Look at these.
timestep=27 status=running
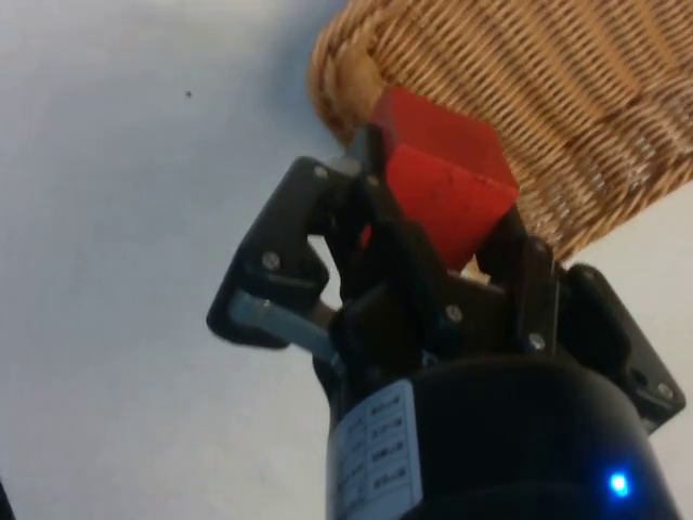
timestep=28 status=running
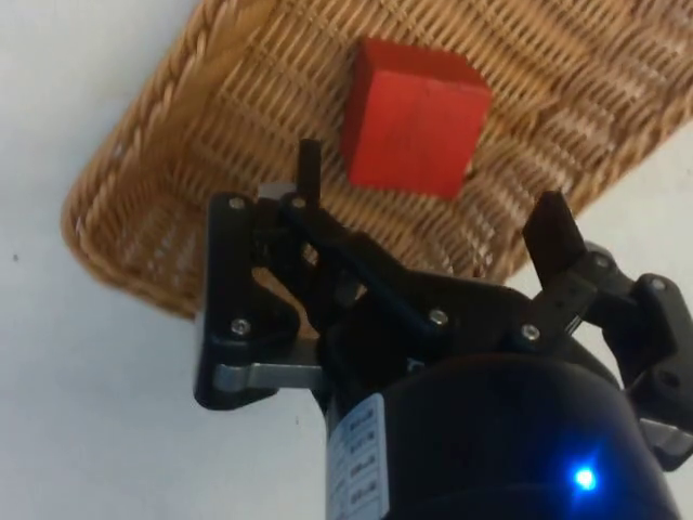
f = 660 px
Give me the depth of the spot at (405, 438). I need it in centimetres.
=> Measured from the camera, the spot at (405, 438) is 11.1 cm away.
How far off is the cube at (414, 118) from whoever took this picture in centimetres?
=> By my estimate, the cube at (414, 118) is 26.7 cm from the camera.
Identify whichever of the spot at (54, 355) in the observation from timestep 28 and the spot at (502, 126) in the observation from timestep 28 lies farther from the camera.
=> Of the spot at (54, 355) in the observation from timestep 28 and the spot at (502, 126) in the observation from timestep 28, the camera is farther from the spot at (54, 355) in the observation from timestep 28.
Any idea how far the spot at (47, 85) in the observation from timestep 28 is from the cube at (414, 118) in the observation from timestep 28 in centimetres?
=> The segment joining the spot at (47, 85) in the observation from timestep 28 and the cube at (414, 118) in the observation from timestep 28 has a length of 17.4 cm.
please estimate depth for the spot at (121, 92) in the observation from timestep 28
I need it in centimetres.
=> The spot at (121, 92) in the observation from timestep 28 sits 31.5 cm from the camera.
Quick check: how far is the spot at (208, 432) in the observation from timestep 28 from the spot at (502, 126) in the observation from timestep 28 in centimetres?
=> The vector from the spot at (208, 432) in the observation from timestep 28 to the spot at (502, 126) in the observation from timestep 28 has a length of 28.1 cm.
